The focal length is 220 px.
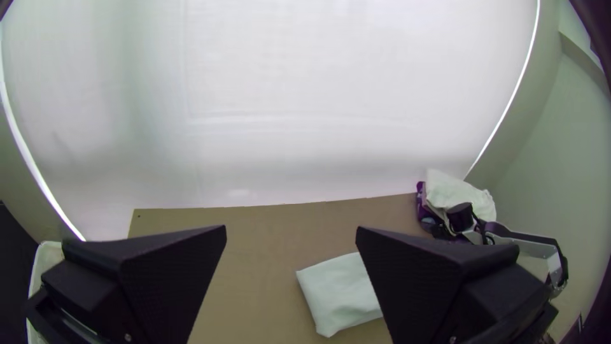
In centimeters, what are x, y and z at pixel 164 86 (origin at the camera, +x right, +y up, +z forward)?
(-24.6, 17.6, 35.4)

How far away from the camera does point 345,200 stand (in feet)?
2.16

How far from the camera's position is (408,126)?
1.907 ft

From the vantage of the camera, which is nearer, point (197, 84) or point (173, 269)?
point (173, 269)

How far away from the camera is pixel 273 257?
0.49 metres

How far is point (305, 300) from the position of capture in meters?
0.43

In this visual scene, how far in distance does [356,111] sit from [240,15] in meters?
0.34

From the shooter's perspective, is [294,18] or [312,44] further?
[312,44]

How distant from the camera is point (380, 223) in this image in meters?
0.61

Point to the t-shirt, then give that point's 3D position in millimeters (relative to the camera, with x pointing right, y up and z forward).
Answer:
(337, 293), at (104, -256, 424)

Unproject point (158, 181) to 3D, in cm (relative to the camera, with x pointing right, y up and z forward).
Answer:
(-35.0, -1.3, 50.8)

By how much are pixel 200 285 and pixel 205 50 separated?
39.3 centimetres

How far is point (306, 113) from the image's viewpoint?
48.3cm

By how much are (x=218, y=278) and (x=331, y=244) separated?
29.3 centimetres

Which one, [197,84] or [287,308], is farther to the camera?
[287,308]

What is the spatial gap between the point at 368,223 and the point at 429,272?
59.7 cm

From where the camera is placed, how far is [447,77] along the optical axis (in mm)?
475

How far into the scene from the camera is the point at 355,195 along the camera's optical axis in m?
0.70
